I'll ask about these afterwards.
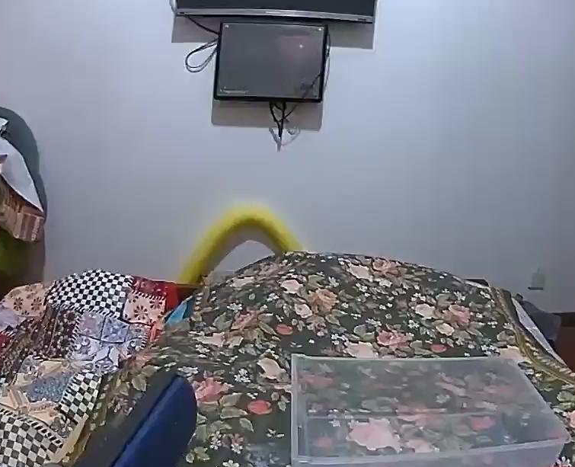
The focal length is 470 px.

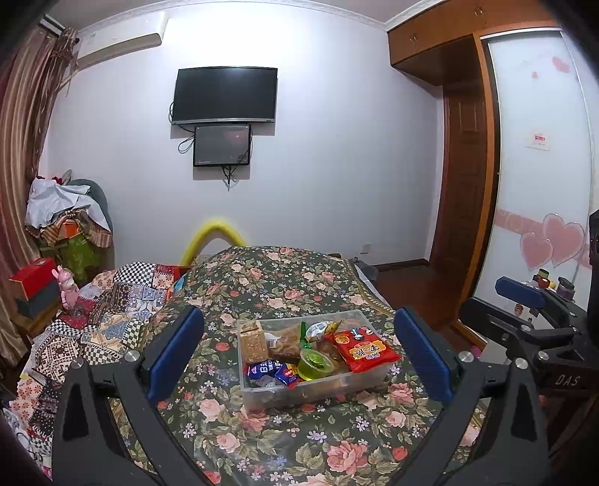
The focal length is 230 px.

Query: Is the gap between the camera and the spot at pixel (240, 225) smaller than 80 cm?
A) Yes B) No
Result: B)
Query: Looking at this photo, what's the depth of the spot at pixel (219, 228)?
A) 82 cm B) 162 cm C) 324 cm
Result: B)
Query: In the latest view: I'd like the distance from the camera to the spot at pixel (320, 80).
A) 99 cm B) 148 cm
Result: B)
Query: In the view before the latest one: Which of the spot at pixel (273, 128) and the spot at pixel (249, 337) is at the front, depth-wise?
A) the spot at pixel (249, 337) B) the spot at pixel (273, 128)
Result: A)
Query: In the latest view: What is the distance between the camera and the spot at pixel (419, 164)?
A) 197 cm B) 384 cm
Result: A)
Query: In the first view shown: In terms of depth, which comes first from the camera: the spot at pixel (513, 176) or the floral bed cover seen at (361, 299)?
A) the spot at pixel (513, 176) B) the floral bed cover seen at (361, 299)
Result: B)
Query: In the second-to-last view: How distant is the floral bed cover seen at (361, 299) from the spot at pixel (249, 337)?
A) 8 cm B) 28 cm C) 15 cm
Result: B)
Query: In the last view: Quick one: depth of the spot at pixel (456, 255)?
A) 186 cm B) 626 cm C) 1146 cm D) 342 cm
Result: A)
